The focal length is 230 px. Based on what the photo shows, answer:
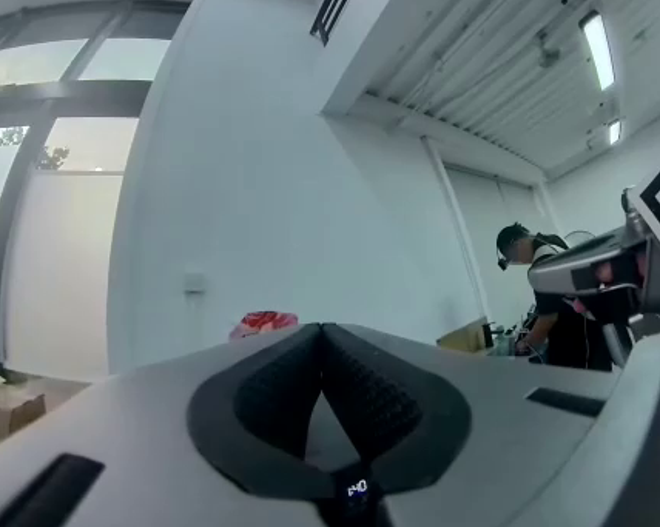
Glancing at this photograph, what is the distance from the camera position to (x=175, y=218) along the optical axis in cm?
97.2

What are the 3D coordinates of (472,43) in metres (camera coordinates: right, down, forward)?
(1.198, -1.677, 1.187)

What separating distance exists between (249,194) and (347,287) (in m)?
0.74

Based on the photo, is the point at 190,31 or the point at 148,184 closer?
the point at 148,184

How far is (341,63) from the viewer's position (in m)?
1.18

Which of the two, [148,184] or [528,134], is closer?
[148,184]

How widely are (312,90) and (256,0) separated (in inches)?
67.30

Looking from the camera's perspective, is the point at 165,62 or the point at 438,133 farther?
the point at 438,133

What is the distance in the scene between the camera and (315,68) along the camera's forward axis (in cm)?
151.1

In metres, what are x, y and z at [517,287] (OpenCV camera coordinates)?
(2.351, 0.396, 2.580)

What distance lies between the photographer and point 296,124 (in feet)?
4.59

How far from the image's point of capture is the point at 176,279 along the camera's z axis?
940mm

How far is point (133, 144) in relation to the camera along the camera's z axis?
0.90 m

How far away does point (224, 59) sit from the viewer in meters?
1.23

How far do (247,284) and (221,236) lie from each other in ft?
0.87

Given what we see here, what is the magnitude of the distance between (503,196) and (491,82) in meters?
1.95

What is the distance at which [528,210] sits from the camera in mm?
3505

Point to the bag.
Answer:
(266, 325)
